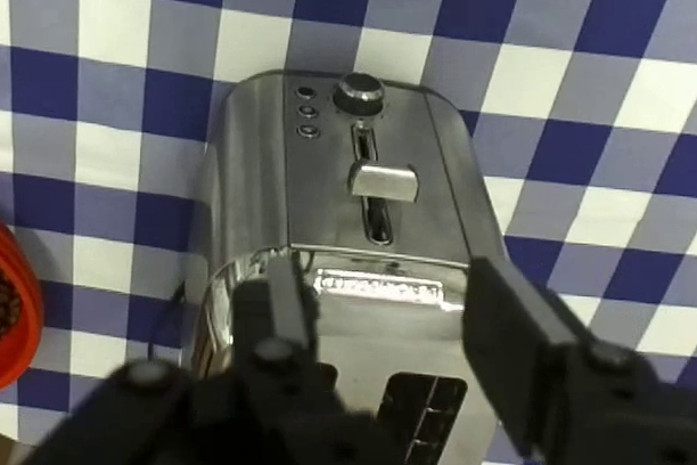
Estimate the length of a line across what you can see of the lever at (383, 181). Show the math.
Actual span ≈ 2.9 cm
Edge pixels: (351, 178), (418, 186)
Span in pixels = √((418 − 351)² + (186 − 178)²) = 67 px
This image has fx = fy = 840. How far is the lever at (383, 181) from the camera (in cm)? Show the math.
Depth = focal length × actual span / span in pixels = 840 × 2.9 / 67 = 36.4 cm
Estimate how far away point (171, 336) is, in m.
0.61
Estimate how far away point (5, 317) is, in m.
0.56
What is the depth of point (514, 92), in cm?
49.5
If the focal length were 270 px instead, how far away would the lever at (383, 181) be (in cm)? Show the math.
Depth = focal length × actual span / span in pixels = 270 × 2.9 / 67 = 11.7 cm
